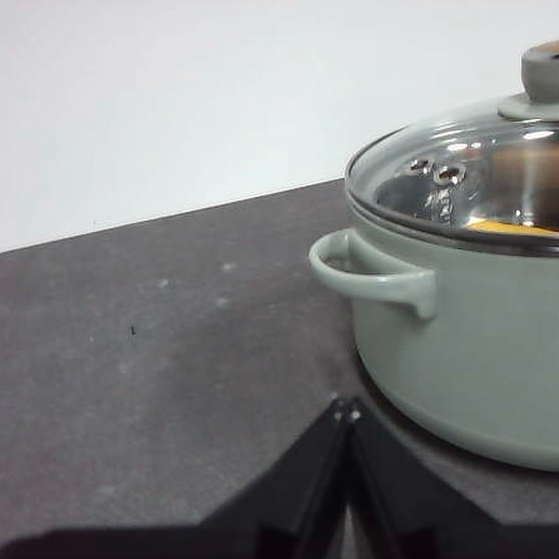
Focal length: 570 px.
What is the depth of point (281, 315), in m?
0.471
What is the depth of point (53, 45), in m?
0.609
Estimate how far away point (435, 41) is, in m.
0.731
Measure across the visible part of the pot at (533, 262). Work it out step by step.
Actual size ≈ 20.8 cm
Opposite edges: (523, 57), (523, 465)
Size in pixels = 465 - 57 = 408 px
